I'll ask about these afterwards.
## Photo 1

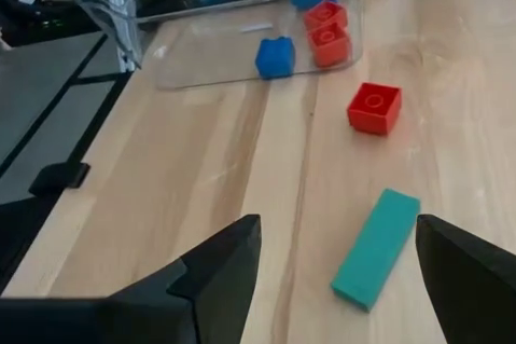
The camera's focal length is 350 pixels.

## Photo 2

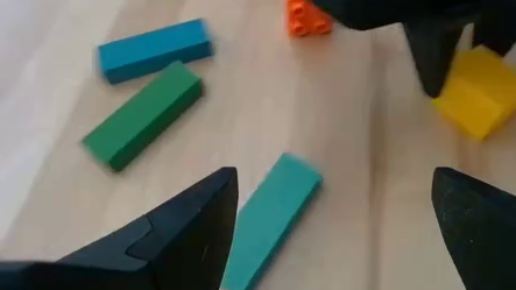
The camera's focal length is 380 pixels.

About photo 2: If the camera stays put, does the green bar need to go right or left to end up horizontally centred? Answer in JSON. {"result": "right"}
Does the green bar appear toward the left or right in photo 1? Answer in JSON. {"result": "right"}
